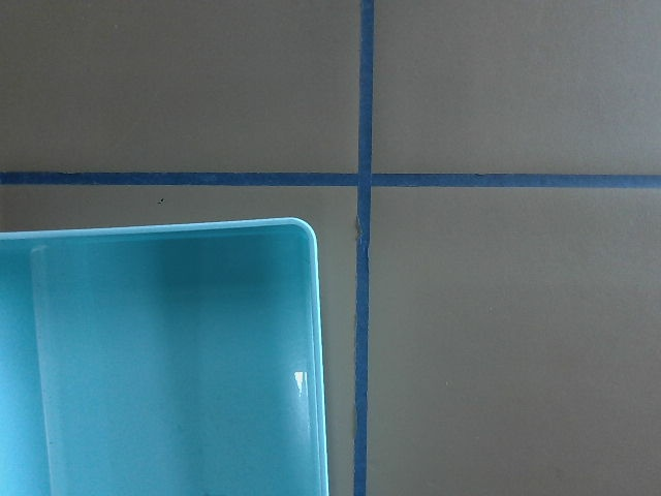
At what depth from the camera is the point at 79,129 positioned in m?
0.378

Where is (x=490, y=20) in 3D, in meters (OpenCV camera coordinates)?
(0.123, -0.176, 0.371)

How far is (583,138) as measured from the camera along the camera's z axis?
37.6 centimetres

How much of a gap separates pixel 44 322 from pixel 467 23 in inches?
16.17

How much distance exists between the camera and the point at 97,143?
0.379 metres

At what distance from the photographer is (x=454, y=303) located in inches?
15.15

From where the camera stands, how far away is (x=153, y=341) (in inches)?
15.13

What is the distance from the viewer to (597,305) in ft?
1.260

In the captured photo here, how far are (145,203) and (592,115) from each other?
0.361m

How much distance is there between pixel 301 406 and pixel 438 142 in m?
0.239

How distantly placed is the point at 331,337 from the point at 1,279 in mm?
266

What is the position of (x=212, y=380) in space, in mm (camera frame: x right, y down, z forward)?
(-97, 109, 386)

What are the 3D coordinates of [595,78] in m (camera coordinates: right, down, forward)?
(0.206, -0.132, 0.373)

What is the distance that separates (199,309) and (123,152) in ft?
0.455

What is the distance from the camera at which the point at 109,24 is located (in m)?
0.373

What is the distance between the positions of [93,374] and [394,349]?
0.244m

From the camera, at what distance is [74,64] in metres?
0.375

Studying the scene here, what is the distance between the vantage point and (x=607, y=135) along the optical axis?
376 millimetres
